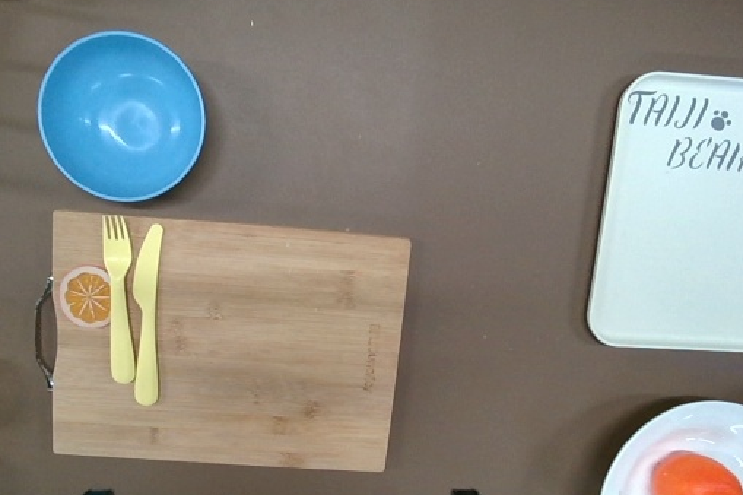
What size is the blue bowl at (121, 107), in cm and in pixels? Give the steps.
True size ≈ 13.6 cm
Edges: (121, 31), (121, 200)
Size in pixels = 200 − 31 = 169 px
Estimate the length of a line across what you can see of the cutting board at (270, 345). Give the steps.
True size ≈ 32.5 cm
Edges: (57, 332), (397, 354)
Size in pixels = √((397 − 57)² + (354 − 332)²) = 341 px
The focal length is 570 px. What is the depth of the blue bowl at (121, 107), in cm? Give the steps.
Distance = focal length × true size ÷ size in pixels = 570 × 13.6 ÷ 169 = 45.9 cm
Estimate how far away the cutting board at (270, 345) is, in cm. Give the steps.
Distance = focal length × true size ÷ size in pixels = 570 × 32.5 ÷ 341 = 54.3 cm
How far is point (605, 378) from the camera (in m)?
0.587
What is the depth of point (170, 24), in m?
0.499
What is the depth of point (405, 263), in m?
0.537
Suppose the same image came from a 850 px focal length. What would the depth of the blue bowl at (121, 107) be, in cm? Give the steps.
Distance = focal length × true size ÷ size in pixels = 850 × 13.6 ÷ 169 = 68.4 cm
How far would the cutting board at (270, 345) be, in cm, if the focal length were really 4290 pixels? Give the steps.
Distance = focal length × true size ÷ size in pixels = 4290 × 32.5 ÷ 341 = 408.9 cm
